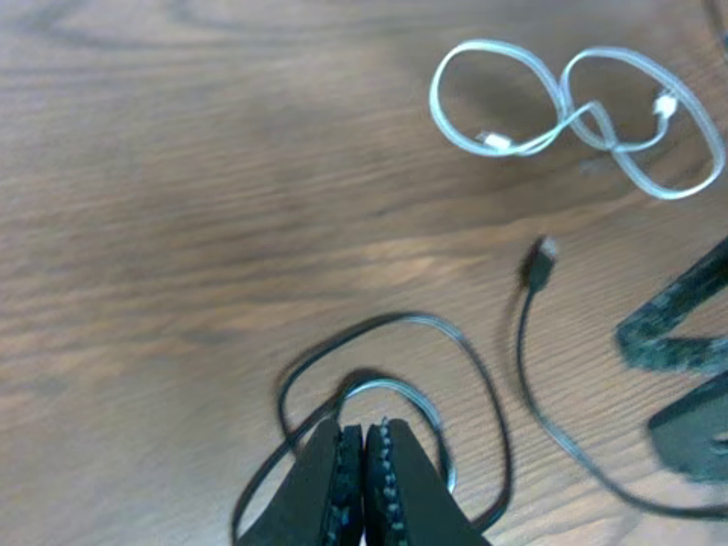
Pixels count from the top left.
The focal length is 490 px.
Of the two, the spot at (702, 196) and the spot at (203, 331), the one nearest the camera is the spot at (203, 331).
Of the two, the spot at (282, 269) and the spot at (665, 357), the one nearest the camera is the spot at (665, 357).
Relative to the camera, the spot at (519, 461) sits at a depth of 303mm.
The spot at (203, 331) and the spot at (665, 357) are 234mm apart.
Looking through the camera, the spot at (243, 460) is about 274mm away.
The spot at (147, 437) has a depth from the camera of 268mm.
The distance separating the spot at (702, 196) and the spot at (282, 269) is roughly 345mm.
